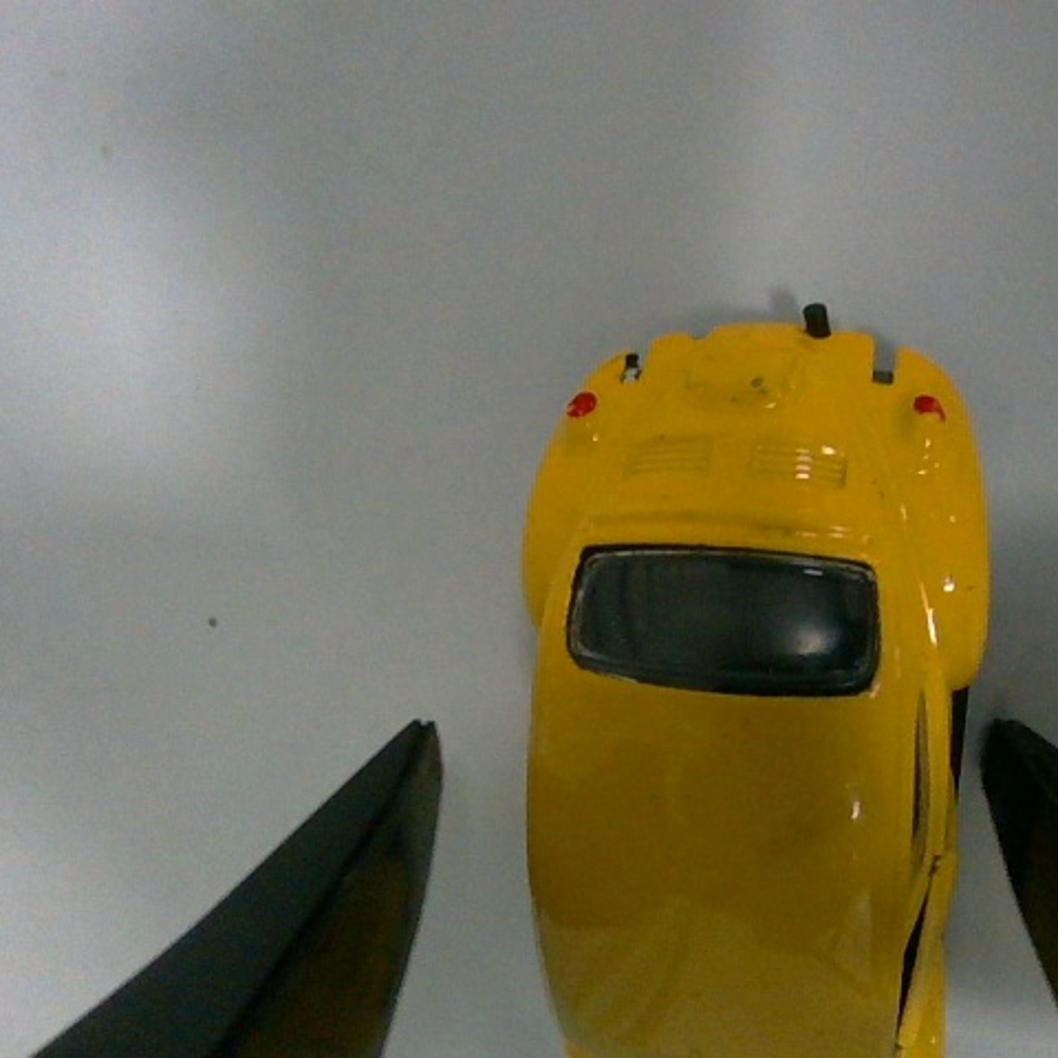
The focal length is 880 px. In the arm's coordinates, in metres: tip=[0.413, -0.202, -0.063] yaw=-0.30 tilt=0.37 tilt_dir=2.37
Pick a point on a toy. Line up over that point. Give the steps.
Toy: pixel (748, 750)
Going straight down, the gripper lands at: (695, 726)
Gap right in the image ≈ 0.009 m
Gap up in the image ≈ 0.014 m, ignoring height (the point only appears below the landing spot because of the viewpoint)
Image right, in the arm's axes = (cos(yaw), sin(yaw)) = (cos(-0.30), sin(-0.30)) = (0.955, -0.296)
Image up, in the arm's axes = (-sin(yaw), cos(yaw)) = (0.296, 0.955)
Move = gap right × image right + gap up × image up = 0.009 × (0.955, -0.296) + 0.014 × (0.296, 0.955) = (0.013, 0.011) m
New position = tip + move = (0.413, -0.202) + (0.013, 0.011) = (0.426, -0.191) m
Length of the move = √(0.013² + 0.011²) = 0.017 m
Already lined up (within 0.02 m)? 0.017 < 0.02, so yes
